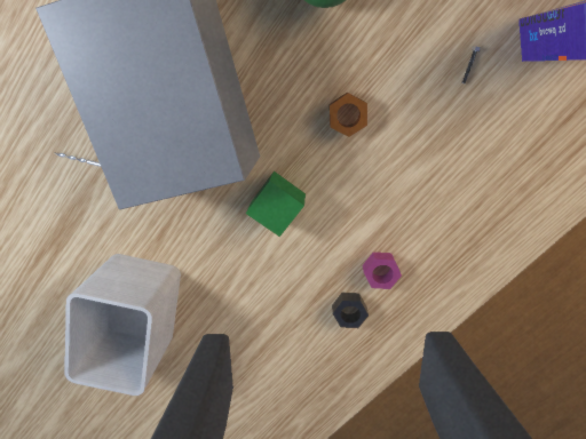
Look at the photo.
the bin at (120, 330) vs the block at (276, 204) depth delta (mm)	98
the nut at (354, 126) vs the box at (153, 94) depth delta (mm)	70
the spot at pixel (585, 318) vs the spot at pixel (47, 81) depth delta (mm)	973
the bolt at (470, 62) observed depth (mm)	351
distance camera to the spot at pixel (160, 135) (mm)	302
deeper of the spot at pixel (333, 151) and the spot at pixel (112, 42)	spot at pixel (333, 151)
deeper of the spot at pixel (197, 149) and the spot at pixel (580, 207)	spot at pixel (580, 207)
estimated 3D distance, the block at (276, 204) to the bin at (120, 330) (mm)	246
